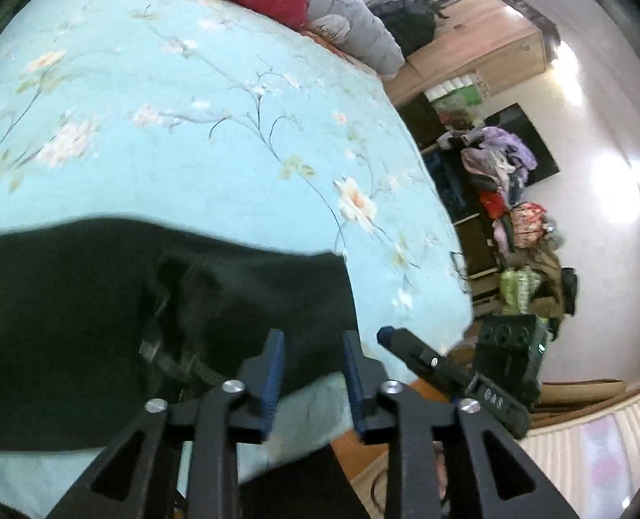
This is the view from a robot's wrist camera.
The light blue flowered bedsheet located at (x=233, y=155) and the surface at (x=324, y=216): which one is nearer to the camera?
Answer: light blue flowered bedsheet located at (x=233, y=155)
Give the depth of the drawstring located at (x=149, y=350) relative to the camera. (in cm) Leave out the unit.
Answer: 14.1
Need depth of the surface at (x=169, y=335) from the camera. (in cm) Leave out the unit.
Answer: 15.2
I want to know how far the surface at (x=324, y=187) is from the camera. (in cm) Leave out the unit.
Answer: 36.8
distance from camera to the surface at (x=422, y=120)? (in cm) Leave out the unit.
Answer: 185.5
What's the depth of the surface at (x=453, y=109) in this frame? (in cm) Leave out the unit.
Answer: 176.3
Can you tell how far the surface at (x=328, y=197) is from the camera? (in cm) Leave out the unit.
Answer: 36.6
